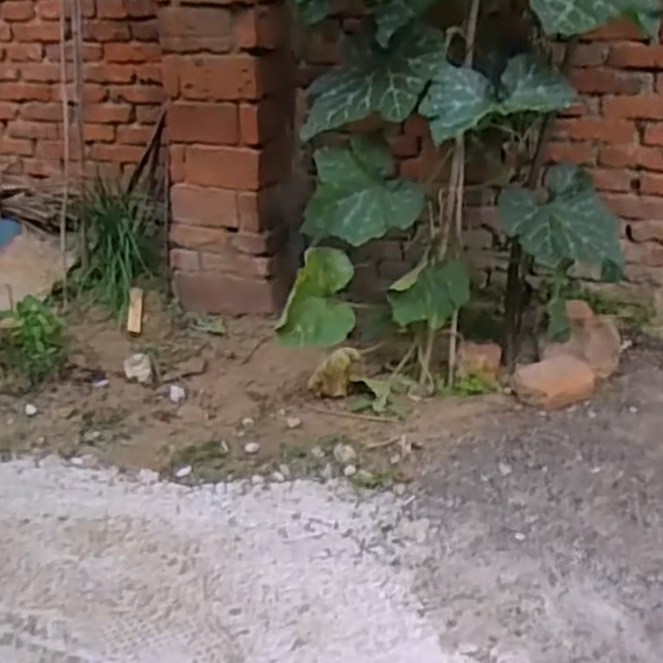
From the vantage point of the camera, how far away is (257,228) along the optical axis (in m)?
2.241

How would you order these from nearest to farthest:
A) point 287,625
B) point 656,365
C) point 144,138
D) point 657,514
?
point 287,625 → point 657,514 → point 656,365 → point 144,138

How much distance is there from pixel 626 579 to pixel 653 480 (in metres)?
0.335

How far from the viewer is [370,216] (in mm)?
1689

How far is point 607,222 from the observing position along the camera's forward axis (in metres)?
1.860

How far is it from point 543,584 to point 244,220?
1413 millimetres

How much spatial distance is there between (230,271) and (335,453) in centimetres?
89.5

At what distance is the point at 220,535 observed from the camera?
4.594 feet

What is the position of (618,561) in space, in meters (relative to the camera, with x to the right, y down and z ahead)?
(0.518, 0.415, 1.327)

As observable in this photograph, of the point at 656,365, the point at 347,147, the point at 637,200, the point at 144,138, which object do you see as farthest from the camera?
the point at 144,138

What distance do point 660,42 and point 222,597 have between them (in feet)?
6.039

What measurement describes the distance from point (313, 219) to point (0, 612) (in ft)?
3.256

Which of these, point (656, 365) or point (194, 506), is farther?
point (656, 365)

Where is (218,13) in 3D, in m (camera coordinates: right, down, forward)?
(-0.323, -0.907, 2.103)

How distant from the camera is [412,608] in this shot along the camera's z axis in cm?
121.7

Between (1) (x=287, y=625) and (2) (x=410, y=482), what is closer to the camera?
(1) (x=287, y=625)

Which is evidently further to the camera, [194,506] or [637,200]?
[637,200]

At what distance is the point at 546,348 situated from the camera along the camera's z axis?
1.984 meters

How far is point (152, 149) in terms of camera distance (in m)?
2.612

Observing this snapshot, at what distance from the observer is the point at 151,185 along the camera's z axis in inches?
100.75

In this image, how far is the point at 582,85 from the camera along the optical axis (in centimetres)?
213.5

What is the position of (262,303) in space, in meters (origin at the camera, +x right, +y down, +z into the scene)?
(-0.218, -0.090, 2.318)

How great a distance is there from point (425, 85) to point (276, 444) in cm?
88.3
